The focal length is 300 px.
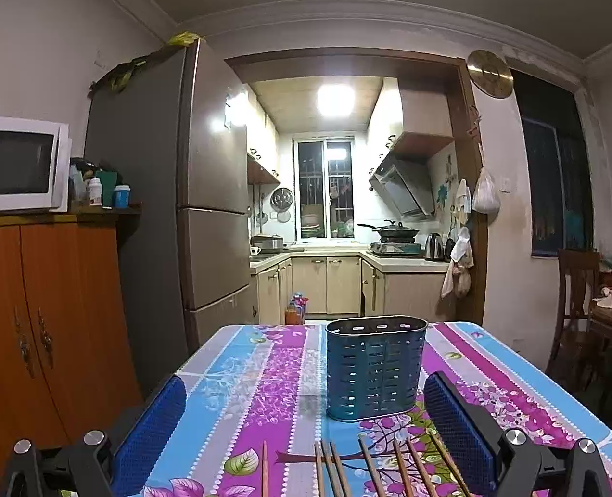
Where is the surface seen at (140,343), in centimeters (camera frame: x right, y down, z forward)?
(-65.3, 35.3, 98.7)

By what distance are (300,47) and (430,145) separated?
1.16 m

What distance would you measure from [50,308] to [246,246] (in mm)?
968

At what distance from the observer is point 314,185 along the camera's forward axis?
391.6cm

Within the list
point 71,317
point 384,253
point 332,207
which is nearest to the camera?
point 71,317

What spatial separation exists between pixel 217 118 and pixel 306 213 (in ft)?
9.37

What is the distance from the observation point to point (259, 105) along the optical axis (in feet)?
8.88

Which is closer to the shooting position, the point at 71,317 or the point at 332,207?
the point at 71,317

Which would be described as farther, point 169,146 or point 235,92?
point 235,92

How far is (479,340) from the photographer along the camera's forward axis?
658 mm

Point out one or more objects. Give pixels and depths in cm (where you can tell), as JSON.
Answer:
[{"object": "floral tablecloth", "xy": [257, 379], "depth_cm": 52.7}, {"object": "orange cabinet", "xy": [16, 321]}, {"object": "white microwave", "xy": [6, 167]}, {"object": "blue perforated utensil holder", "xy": [375, 369], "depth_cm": 38.1}, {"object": "tall fridge", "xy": [160, 200], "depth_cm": 96.0}]

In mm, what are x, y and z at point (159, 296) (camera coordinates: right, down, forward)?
(-529, 160, 972)

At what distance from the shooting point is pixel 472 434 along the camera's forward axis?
0.216ft

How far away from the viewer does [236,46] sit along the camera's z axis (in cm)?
155.7

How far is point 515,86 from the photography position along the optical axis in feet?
4.86

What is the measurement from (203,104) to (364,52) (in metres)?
1.09

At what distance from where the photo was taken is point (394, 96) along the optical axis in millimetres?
1912

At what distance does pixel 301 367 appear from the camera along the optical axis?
0.58m
